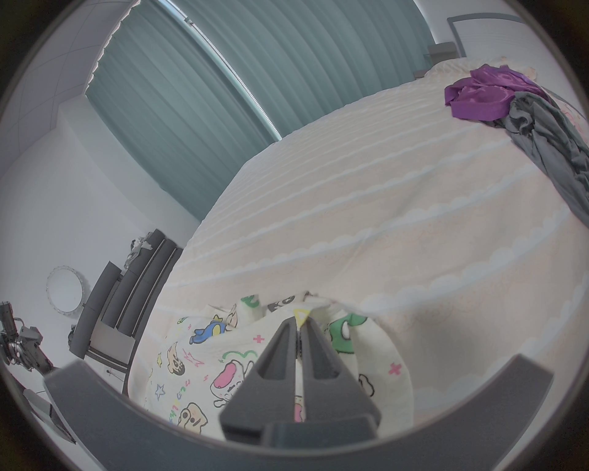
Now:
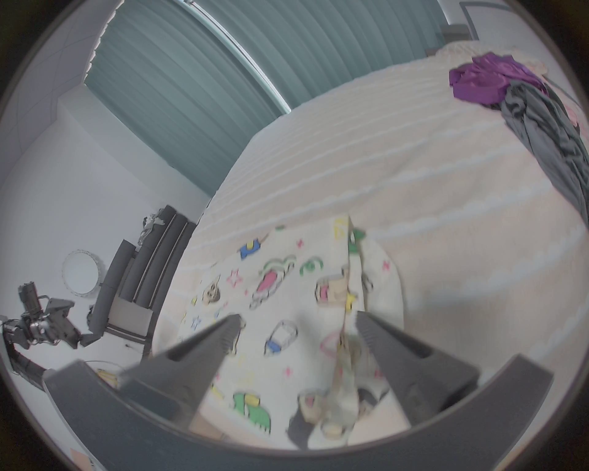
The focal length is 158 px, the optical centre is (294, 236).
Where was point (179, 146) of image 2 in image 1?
[171, 170]
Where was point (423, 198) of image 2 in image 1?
[439, 249]
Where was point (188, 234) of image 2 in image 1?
[173, 263]
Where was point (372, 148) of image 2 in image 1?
[368, 179]
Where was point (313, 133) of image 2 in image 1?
[302, 161]
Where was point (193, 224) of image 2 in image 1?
[180, 252]
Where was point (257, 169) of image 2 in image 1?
[243, 200]
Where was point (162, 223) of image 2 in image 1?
[150, 247]
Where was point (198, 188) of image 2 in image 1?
[189, 213]
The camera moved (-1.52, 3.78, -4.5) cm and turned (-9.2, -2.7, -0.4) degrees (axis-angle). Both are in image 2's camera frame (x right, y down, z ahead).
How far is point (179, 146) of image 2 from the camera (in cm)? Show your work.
In image 1: (171, 170)
Lens distortion: too large to triangulate
Depth by eye ≈ 147.5 cm
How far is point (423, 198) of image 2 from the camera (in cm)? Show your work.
In image 1: (439, 249)
Lens distortion: too large to triangulate
Depth by eye ≈ 14.8 cm
